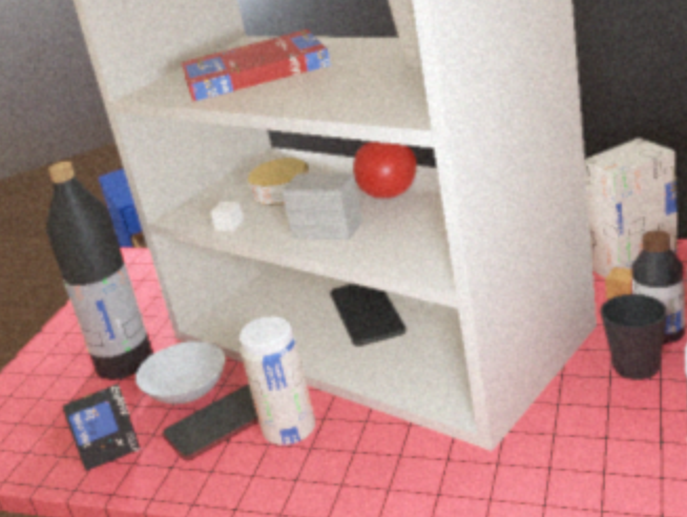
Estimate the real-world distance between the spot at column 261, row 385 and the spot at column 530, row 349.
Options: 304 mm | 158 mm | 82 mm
304 mm
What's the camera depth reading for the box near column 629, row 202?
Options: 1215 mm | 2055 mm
1215 mm
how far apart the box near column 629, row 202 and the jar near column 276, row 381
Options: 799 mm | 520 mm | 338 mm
520 mm
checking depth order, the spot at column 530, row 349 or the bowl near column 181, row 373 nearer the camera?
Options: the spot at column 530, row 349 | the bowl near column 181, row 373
the spot at column 530, row 349
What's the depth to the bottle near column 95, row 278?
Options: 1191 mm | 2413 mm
1191 mm
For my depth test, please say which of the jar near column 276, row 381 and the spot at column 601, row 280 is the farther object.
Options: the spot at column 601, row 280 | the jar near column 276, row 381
the spot at column 601, row 280
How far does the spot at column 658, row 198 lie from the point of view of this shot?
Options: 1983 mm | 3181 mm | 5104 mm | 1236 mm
1236 mm
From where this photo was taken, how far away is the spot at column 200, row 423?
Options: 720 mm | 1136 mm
1136 mm
